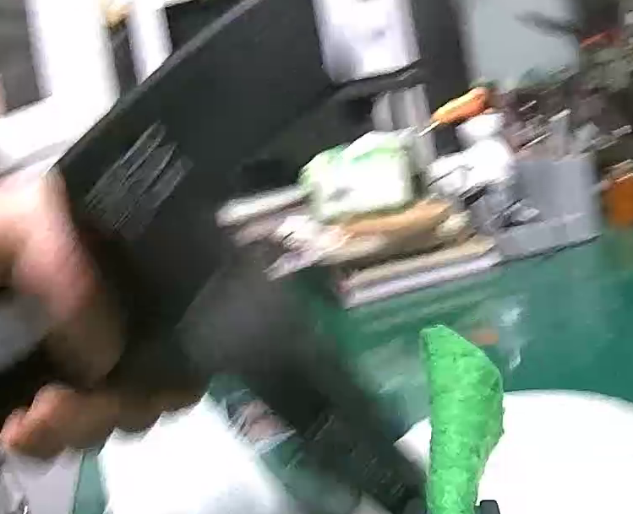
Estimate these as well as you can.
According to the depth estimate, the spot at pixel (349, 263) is 58.0 cm from the camera.
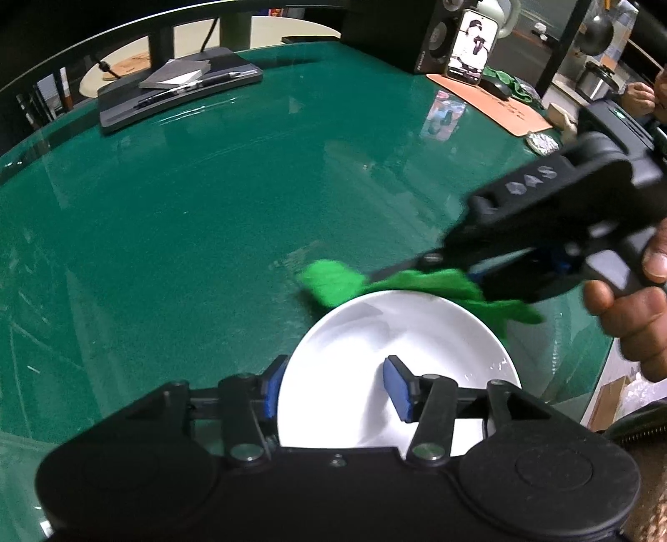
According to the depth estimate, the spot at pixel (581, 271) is 12.4 cm from the camera.
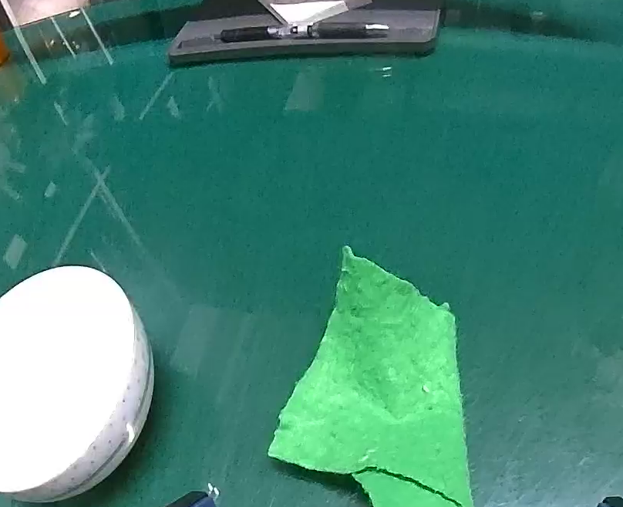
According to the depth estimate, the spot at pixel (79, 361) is 22.0 cm from the camera.
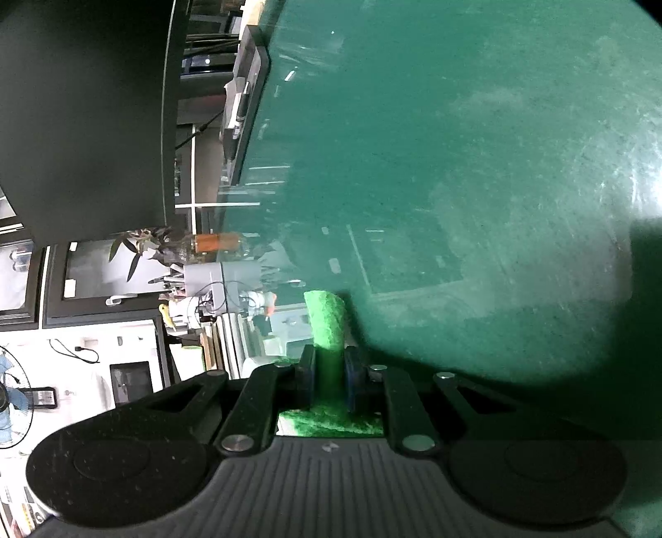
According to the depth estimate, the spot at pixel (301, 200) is 22.1 cm from the camera.
